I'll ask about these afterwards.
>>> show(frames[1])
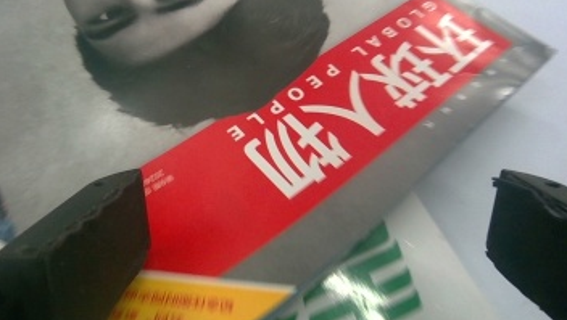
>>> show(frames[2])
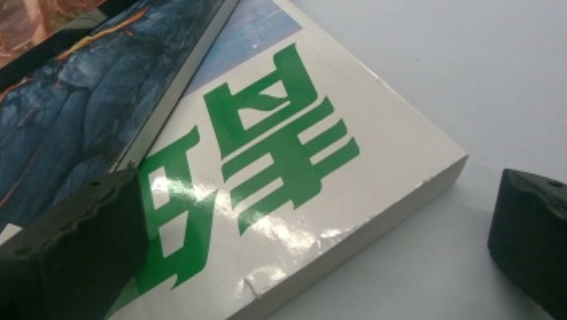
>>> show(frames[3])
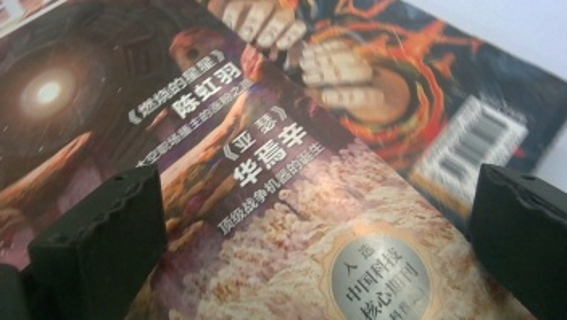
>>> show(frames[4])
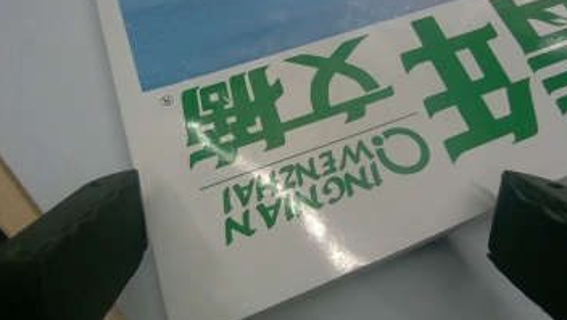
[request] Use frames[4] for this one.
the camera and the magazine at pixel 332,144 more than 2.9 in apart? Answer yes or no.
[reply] yes
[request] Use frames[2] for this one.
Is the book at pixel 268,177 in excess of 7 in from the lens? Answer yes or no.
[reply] no
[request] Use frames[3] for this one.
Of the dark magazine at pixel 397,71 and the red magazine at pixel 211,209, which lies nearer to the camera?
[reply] The red magazine.
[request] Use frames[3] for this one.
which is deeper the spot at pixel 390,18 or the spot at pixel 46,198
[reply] It's the spot at pixel 390,18.
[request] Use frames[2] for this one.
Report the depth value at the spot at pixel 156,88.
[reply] The spot at pixel 156,88 sits about 4.5 in away.
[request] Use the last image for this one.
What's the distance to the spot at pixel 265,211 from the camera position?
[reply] 3.6 in.
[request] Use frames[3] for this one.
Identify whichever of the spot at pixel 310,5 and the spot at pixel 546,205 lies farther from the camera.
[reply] The spot at pixel 310,5, by depth.
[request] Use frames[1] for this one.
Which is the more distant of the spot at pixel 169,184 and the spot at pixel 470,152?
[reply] My answer is the spot at pixel 470,152.
